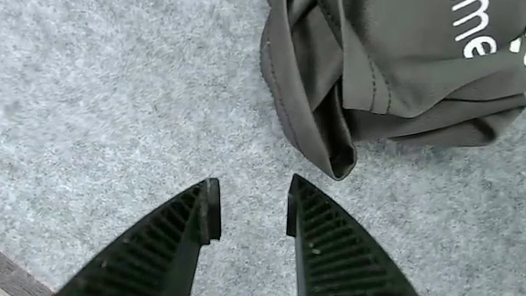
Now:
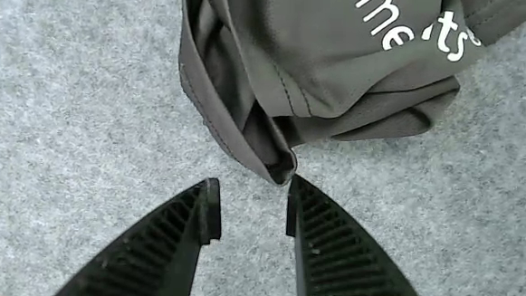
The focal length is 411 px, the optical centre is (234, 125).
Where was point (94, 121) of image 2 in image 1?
[142, 91]
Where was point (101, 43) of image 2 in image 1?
[164, 13]
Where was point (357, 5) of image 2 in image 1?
[453, 8]
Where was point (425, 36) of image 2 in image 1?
[513, 49]
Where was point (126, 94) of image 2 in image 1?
[180, 68]
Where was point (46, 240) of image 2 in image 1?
[71, 206]
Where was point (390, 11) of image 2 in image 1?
[480, 19]
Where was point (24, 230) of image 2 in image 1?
[50, 194]
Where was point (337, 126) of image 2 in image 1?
[404, 127]
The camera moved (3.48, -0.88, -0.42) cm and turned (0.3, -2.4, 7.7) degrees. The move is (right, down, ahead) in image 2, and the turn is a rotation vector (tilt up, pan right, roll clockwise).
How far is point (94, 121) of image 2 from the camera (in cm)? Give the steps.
In image 1: (142, 91)
Lens distortion: small
With the camera's turn undone = (142, 91) rotated by (-0.3, 2.4, -7.7) degrees = (156, 105)
Shift in x = 156 - 94 = 62 px
Pixels from centre = 156 - 234 = -78 px
Depth = (focal length · move right - pixels from centre · move ahead) / shift = (411 · 3.48 - (-78) · (-0.42)) / 62 = (1430.28 - 32.76) / 62 = 1397.52 / 62 = 22.5 cm
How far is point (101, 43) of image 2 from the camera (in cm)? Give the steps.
In image 1: (164, 13)
Lens distortion: small
With the camera's turn undone = (164, 13) rotated by (-0.3, 2.4, -7.7) degrees = (168, 25)
Shift in x = 168 - 101 = 67 px
Pixels from centre = 168 - 234 = -66 px
Depth = (focal length · move right - pixels from centre · move ahead) / shift = (411 · 3.48 - (-66) · (-0.42)) / 67 = (1430.28 - 27.72) / 67 = 1402.56 / 67 = 20.9 cm
